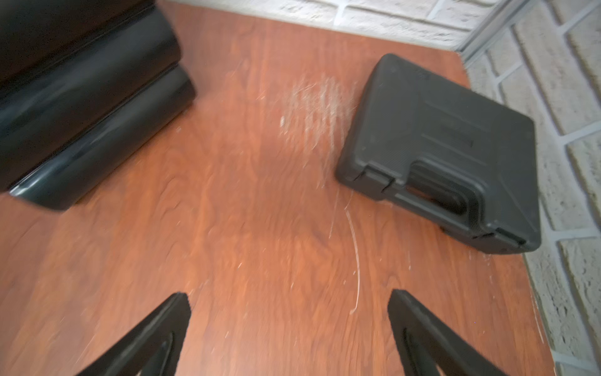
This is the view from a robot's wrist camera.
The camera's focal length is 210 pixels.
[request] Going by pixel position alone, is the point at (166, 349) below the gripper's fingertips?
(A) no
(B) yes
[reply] (B) yes
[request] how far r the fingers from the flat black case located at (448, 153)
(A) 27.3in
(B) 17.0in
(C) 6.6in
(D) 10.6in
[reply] (D) 10.6in
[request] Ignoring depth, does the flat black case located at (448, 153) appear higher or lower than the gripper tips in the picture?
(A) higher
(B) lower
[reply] (A) higher
